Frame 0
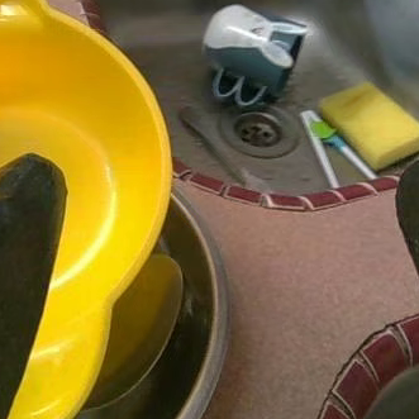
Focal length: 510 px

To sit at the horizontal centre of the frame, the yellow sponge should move left.
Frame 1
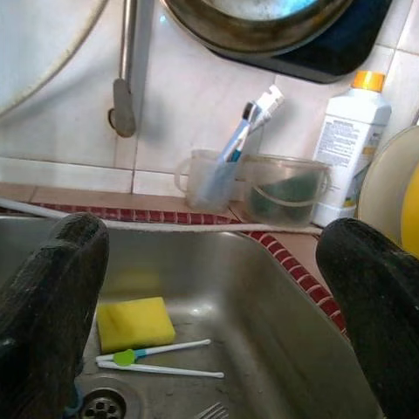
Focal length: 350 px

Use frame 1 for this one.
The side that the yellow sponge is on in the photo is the left.
